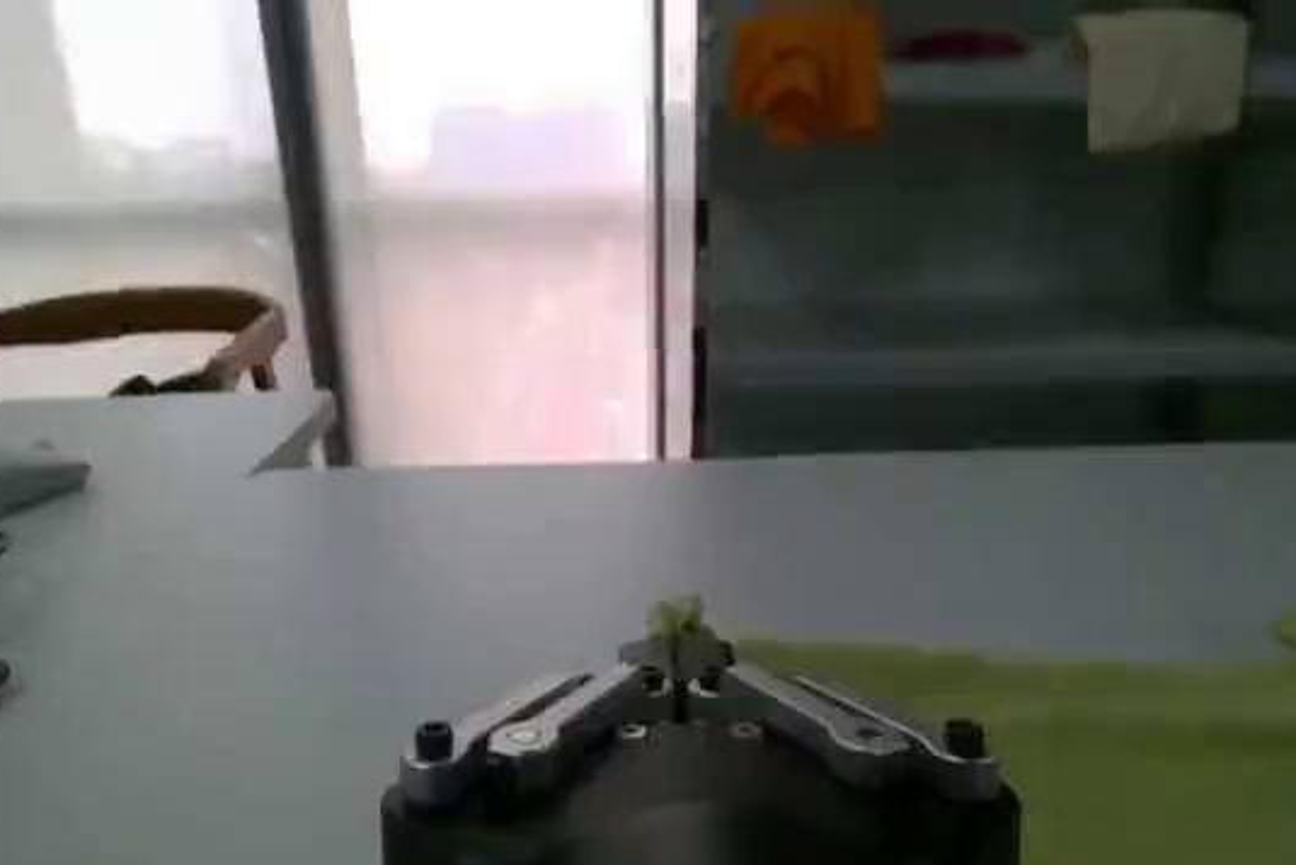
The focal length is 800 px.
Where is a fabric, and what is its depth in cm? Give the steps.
Position in the image: (1163, 54)
Opposite edges: (1087, 84), (1246, 68)
Span in pixels = √((1246 - 1087)² + (84 - 68)²) = 160 px
Actual span ≈ 19.9 cm
Depth = focal length × actual span / span in pixels = 800 × 19.9 / 160 = 99.5 cm
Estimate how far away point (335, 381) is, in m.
1.68
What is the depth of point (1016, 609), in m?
0.36
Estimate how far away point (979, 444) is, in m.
1.49
